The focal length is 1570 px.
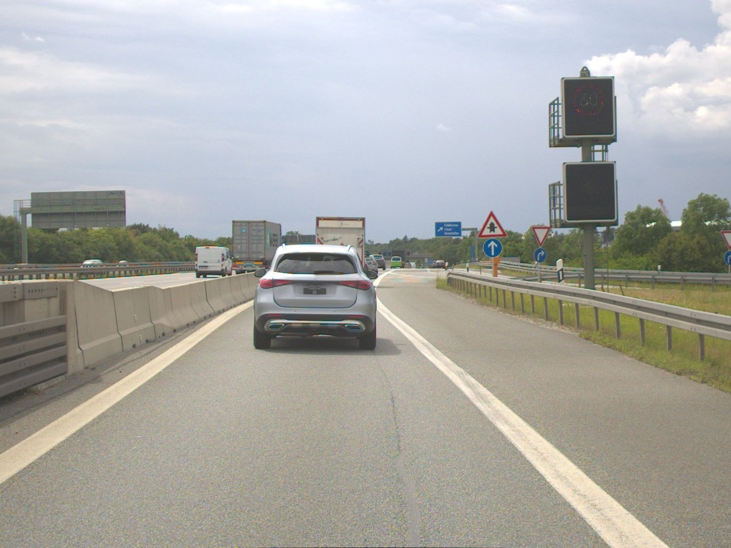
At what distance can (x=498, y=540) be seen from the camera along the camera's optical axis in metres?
8.30

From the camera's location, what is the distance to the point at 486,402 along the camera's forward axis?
15.9 meters

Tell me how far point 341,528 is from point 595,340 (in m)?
18.4

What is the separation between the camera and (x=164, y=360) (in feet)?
67.5

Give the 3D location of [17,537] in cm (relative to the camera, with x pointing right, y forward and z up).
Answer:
(-183, 823, -138)

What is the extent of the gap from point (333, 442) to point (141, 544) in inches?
166

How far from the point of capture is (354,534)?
8392 millimetres

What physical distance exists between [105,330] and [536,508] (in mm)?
12409

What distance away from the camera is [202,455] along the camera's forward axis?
11.5 m

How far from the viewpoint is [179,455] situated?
1148 cm

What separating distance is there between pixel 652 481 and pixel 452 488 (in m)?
1.40

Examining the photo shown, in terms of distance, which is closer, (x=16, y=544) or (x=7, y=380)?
(x=16, y=544)

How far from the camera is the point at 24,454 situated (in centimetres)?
1149

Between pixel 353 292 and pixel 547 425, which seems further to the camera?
pixel 353 292

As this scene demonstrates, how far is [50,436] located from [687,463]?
16.5ft

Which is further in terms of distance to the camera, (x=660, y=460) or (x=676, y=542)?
(x=660, y=460)

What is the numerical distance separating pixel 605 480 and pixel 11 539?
4054 millimetres

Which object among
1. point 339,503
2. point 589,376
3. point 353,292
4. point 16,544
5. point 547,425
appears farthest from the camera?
point 353,292

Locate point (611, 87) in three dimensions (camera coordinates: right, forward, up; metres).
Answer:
(6.56, 41.77, 4.94)

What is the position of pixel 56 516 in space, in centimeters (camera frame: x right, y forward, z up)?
(-176, 891, -137)

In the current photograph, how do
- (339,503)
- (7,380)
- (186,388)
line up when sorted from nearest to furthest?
(339,503)
(7,380)
(186,388)

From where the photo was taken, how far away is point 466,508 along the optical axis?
9328mm

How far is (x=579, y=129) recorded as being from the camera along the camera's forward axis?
1637 inches
